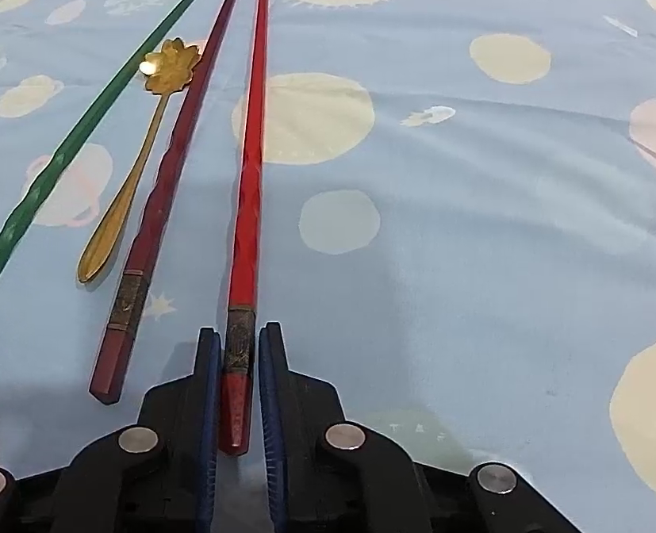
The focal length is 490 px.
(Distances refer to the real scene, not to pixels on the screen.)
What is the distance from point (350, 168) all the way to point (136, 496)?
0.12m

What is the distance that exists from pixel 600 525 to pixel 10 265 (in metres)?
0.20

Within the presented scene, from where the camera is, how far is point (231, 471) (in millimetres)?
113

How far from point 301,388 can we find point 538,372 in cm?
6.6

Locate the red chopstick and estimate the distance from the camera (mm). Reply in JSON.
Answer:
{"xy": [249, 174], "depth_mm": 160}

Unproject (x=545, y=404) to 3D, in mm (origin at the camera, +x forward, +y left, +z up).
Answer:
(116, -57, -36)

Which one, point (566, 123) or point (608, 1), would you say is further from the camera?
point (608, 1)

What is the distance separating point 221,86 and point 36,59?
13.1 cm

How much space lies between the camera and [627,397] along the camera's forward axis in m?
0.11

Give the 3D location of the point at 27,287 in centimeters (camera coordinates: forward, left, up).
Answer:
(14.5, 10.1, -0.9)

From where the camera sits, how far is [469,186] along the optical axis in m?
0.15

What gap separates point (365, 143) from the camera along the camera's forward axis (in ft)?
0.54

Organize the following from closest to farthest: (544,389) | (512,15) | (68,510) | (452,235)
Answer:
(68,510)
(544,389)
(452,235)
(512,15)

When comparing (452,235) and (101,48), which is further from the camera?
(101,48)

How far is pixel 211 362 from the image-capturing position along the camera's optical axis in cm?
10.5

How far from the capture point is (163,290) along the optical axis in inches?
5.57

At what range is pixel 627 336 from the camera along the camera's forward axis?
0.399ft

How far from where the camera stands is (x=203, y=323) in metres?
0.14
